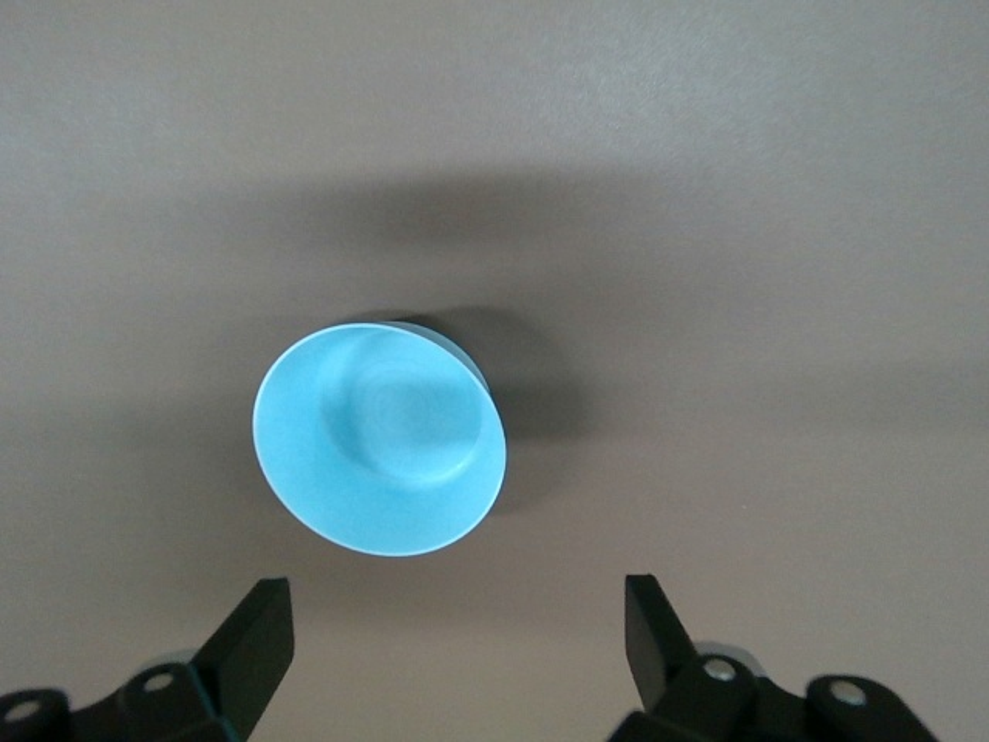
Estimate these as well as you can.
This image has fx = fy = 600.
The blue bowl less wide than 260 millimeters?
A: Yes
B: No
A: Yes
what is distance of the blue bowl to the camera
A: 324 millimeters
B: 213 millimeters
A: 324 millimeters
